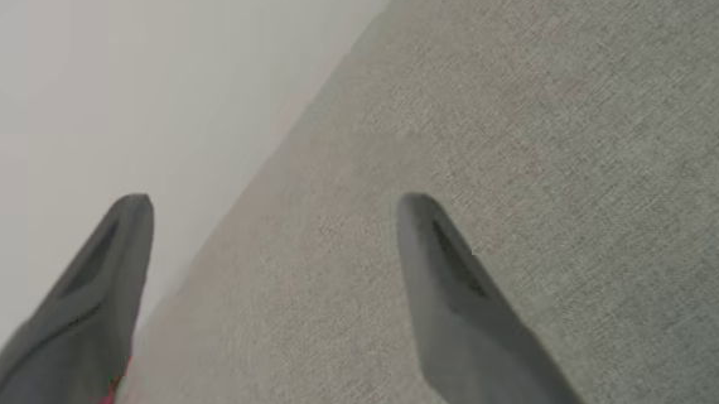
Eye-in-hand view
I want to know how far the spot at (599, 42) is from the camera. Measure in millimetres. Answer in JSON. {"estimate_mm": 215}
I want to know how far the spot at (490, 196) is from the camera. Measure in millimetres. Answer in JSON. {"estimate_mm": 235}
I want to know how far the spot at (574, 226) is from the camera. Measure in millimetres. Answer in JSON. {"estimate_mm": 203}
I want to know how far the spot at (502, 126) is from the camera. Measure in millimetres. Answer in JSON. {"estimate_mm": 241}
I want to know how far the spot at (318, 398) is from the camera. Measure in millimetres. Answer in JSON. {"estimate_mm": 282}
